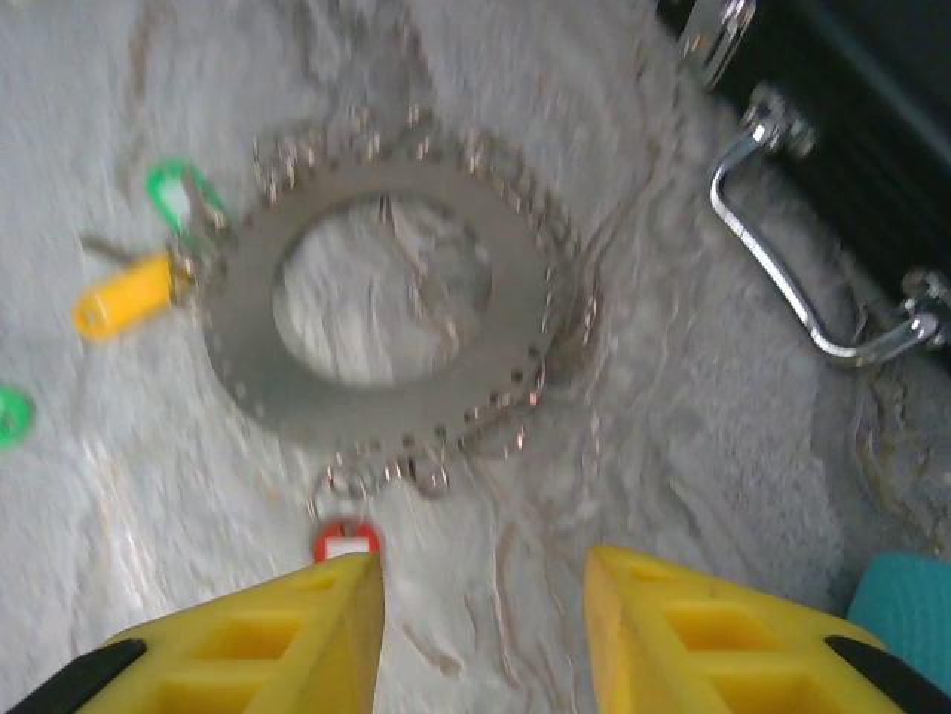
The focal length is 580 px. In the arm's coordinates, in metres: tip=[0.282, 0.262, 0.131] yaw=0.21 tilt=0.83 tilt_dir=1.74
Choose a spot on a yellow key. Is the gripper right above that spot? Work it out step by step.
Yellow key: pixel (127, 298)
Spot straight below the gripper: (472, 587)
Gap right in the image ≈ -0.135 m
Gap up in the image ≈ 0.109 m
Image right, in the arm's axes = (cos(yaw), sin(yaw)) = (cos(0.21), sin(0.21)) = (0.978, 0.208)
Image up, in the arm's axes = (-sin(yaw), cos(yaw)) = (-0.208, 0.978)
Move = gap right × image right + gap up × image up = -0.135 × (0.978, 0.208) + 0.109 × (-0.208, 0.978) = (-0.155, 0.079) m
New position = tip + move = (0.282, 0.262) + (-0.155, 0.079) = (0.127, 0.341) m
Distance to move = √((-0.155)² + 0.079²) = 0.174 m
Lined up (within 0.02 m)? 0.174 ≥ 0.02, so no
